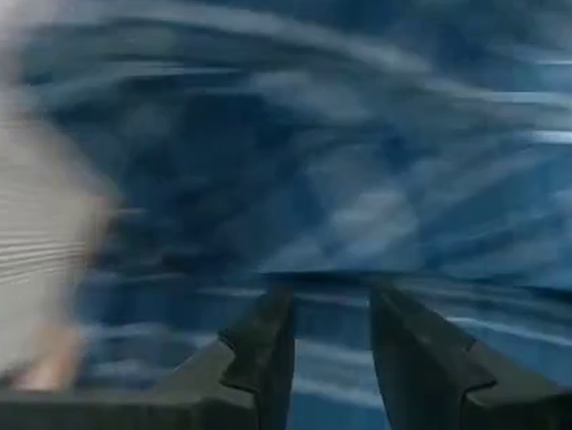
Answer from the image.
<question>Determine whether the surface at (398, 344) or the surface at (510, 414) is closer to the camera.</question>
<answer>The surface at (510, 414).</answer>
<question>i need the depth for the surface at (441, 401)
I need it in mm.</question>
<answer>About 65mm.</answer>
<question>I'd like the distance from the camera to the surface at (37, 247). I need it in mm.</question>
<answer>About 211mm.</answer>
<question>At what distance from the camera does the surface at (277, 327) appear in mm?</question>
<answer>About 77mm.</answer>
